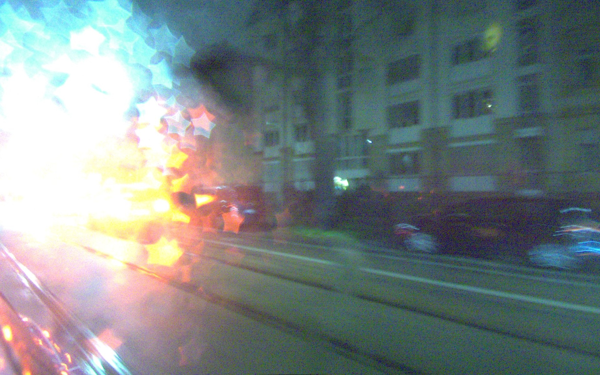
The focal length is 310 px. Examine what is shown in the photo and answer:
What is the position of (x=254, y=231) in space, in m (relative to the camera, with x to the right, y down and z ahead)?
(-1.63, 1.75, 12.43)

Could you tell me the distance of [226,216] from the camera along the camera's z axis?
13.3 m

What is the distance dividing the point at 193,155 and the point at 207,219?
77.6 feet

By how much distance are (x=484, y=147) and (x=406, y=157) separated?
4268 mm

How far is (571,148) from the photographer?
555 inches

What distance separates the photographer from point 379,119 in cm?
2031

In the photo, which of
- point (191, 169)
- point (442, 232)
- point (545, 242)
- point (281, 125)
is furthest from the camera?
point (191, 169)

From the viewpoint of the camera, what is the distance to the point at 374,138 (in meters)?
20.6

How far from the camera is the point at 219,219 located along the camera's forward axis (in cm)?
1370

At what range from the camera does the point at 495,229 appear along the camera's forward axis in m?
6.85

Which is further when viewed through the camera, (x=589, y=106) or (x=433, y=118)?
(x=433, y=118)

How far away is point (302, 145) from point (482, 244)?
62.2ft

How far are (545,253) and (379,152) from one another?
14.4m

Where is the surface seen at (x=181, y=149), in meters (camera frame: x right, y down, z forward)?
(-13.94, -4.37, 38.07)

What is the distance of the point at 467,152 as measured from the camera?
667 inches

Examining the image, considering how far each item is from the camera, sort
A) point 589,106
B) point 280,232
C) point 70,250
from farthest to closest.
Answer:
point 589,106 > point 280,232 > point 70,250

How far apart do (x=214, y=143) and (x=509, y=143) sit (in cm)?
2725

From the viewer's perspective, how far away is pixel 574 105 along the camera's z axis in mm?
13975

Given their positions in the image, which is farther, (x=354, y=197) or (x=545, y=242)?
(x=354, y=197)

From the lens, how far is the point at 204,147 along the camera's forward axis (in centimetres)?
3444

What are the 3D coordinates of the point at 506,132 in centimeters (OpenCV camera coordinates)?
(1062, -264, 1568)

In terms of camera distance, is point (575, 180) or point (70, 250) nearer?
point (70, 250)

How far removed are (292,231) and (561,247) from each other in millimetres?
7153
